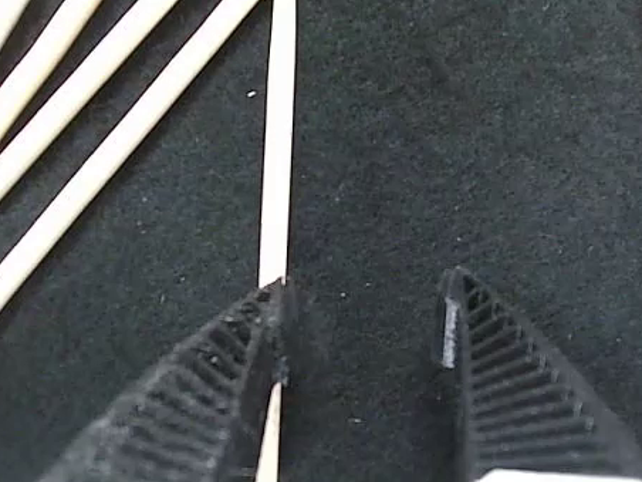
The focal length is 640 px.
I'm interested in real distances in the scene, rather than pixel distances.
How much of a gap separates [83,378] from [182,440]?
2.44 inches

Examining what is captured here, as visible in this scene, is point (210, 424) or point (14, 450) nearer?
point (210, 424)

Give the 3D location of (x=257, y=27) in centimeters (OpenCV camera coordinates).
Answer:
(-1.4, -4.7, 14.2)

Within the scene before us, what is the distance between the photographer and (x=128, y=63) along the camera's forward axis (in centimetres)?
14.3

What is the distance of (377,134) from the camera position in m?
0.140

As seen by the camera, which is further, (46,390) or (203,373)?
(46,390)

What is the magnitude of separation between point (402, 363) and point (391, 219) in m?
0.031

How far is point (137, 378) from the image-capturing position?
0.140 meters

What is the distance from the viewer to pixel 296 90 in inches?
5.56

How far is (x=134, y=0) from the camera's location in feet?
0.469

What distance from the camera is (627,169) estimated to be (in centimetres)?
13.9

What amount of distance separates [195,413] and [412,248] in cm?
6.4

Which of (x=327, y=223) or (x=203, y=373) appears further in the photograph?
(x=327, y=223)

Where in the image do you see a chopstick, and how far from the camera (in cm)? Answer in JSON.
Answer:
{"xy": [277, 122], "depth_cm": 14.1}

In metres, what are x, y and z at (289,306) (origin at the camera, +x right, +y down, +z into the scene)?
(-0.006, 0.013, 0.131)

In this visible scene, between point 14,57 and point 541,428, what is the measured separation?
0.130 metres

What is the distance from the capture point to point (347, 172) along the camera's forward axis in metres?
0.140

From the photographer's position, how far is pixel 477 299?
4.85 inches
